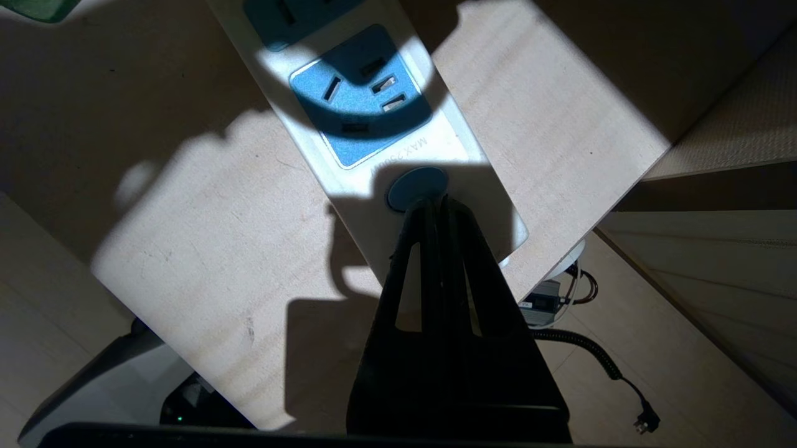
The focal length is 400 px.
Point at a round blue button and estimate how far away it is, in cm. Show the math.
Location: (414, 185)
Opposite edges: (386, 201), (446, 174)
Size in pixels = sqrt((446 - 386)^2 + (201 - 174)^2) = 66 px
Actual size: about 2.1 cm
Distance from the camera = focal length * actual size / size in pixels = 400 * 2.1 / 66 = 12.7 cm
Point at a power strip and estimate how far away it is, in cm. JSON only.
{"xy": [435, 146], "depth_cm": 12.8}
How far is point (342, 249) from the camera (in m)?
0.184
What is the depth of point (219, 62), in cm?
17.0
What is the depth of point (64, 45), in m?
0.161
